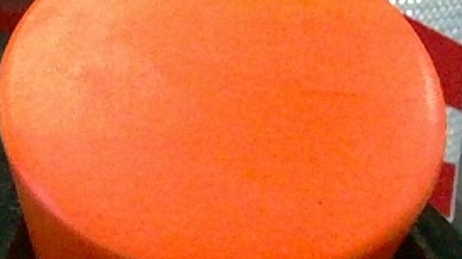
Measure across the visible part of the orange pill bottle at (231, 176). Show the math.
True span ≈ 4.1 cm
Opposite edges: (30, 231), (443, 120)
Apparent span = sqrt((443 - 30)^2 + (231 - 120)^2) = 428 px
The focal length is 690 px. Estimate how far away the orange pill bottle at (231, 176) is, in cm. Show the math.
Depth = focal length * true span / apparent span = 690 * 4.1 / 428 = 6.6 cm
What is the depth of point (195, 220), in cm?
6.0
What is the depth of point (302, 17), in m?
0.070
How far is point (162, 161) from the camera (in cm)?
6.2
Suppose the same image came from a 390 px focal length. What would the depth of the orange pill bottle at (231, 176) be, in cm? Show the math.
Depth = focal length * true span / apparent span = 390 * 4.1 / 428 = 3.7 cm
